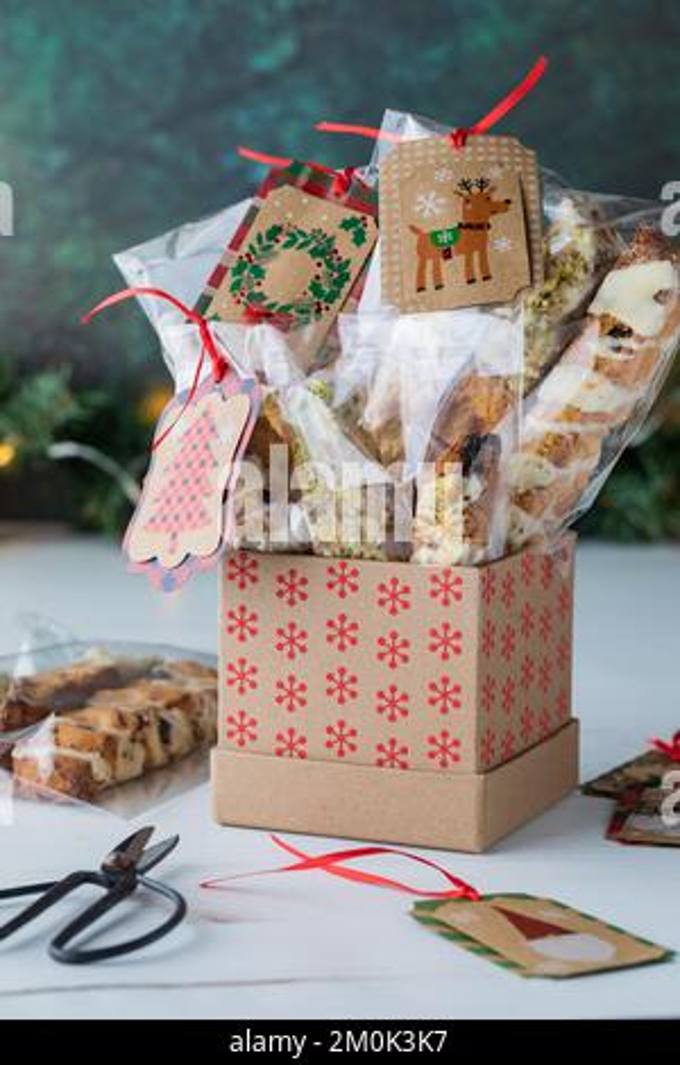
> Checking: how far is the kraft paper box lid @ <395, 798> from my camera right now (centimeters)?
87.0 cm
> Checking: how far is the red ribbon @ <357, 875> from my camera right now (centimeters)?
83.7 cm
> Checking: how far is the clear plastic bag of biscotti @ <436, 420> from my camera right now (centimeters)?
86.1 cm
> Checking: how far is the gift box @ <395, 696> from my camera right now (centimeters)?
87.1 cm
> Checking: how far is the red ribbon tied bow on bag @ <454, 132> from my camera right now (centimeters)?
89.5 cm
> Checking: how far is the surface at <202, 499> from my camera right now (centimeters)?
86.1 cm
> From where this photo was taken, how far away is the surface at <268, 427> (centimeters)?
87.6 cm
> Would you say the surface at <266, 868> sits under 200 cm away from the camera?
yep
